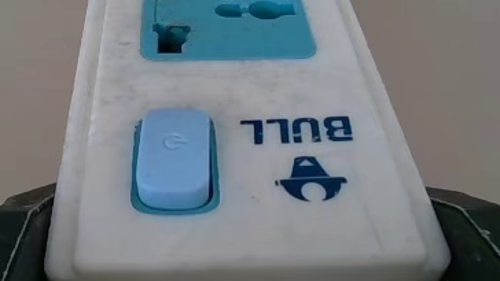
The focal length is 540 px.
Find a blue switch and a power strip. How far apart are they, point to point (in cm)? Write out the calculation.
Blue switch: at (172, 172), depth: about 7.6 cm
Power strip: at (242, 206), depth: about 7.6 cm
Difference across the image: about 1.1 cm
Depth difference = 7.6 - 7.6 = 0.0 cm
Straight-line distance = sqrt(difference across the image^2 + depth difference^2) = sqrt(1.1^2 + 0.0^2) = 1.1 cm
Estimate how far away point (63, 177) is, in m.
0.08
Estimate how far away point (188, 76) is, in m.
0.09
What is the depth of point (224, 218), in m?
0.07
